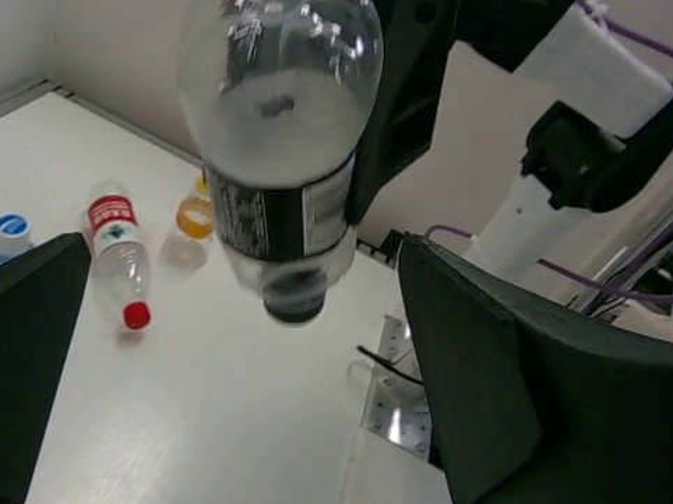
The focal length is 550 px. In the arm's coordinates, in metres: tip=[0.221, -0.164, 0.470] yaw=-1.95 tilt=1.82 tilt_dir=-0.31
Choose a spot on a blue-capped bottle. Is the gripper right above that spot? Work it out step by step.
Blue-capped bottle: at (10, 239)
Spot straight below the gripper: below the image
Offset right in the image: about -0.144 m
Offset up in the image: about 0.238 m
Image right, in the arm's axes = (cos(yaw), sin(yaw)) = (cos(-1.95), sin(-1.95)) = (-0.370, -0.929)
Image up, in the arm's axes = (-sin(yaw), cos(yaw)) = (0.929, -0.370)
Move = offset right * image right + offset up * image up = -0.144 * (-0.370, -0.929) + 0.238 * (0.929, -0.370) = (0.274, 0.046) m
Goal = tip + move = (0.221, -0.164) + (0.274, 0.046) = (0.495, -0.118) m
Length of the move = sqrt(0.274^2 + 0.046^2) = 0.278 m
Lined up (within 0.02 m)? 0.278 >= 0.02, so no
